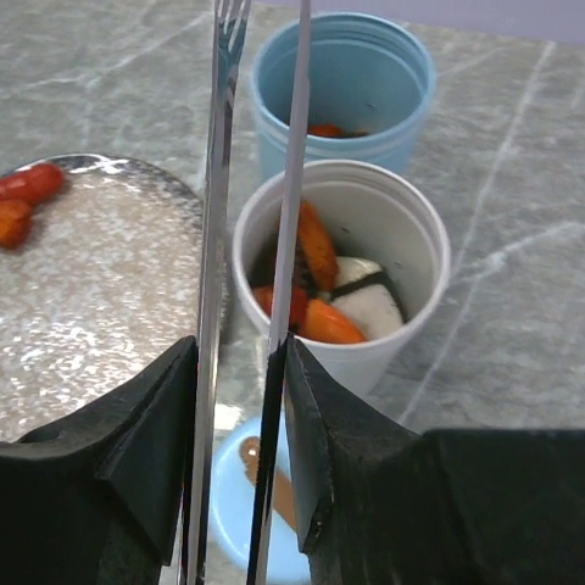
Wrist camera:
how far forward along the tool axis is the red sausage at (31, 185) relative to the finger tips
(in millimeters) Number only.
244
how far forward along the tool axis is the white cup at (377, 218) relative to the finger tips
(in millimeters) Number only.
132
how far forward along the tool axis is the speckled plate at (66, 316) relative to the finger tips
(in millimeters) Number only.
146
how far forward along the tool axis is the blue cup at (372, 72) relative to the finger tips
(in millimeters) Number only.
243
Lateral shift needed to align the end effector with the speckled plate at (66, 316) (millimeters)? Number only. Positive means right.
-147
